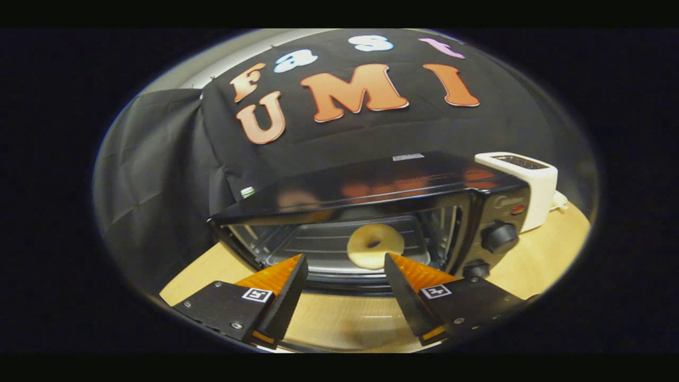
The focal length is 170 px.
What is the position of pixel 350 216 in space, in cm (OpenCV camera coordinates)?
(0.5, 1.9, 13.0)

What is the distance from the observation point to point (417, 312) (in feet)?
0.189

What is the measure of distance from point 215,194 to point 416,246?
3.902 feet

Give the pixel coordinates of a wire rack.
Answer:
[318, 243]

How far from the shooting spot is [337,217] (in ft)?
0.435

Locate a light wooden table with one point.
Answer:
(536,265)

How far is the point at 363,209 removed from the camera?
12.6cm

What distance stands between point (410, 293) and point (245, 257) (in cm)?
26.7

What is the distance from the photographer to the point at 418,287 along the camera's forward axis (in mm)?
79

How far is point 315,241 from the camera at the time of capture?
281mm

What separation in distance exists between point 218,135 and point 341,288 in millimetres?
1225

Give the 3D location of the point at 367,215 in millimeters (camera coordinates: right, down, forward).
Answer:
(17, 18, 126)

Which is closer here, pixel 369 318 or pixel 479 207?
pixel 479 207

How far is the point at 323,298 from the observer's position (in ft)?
0.725

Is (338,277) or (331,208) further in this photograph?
(338,277)

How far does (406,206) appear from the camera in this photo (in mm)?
117

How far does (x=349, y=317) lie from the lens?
6.94 inches

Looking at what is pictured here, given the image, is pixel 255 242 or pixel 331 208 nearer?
pixel 331 208

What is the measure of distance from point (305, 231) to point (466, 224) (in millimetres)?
279
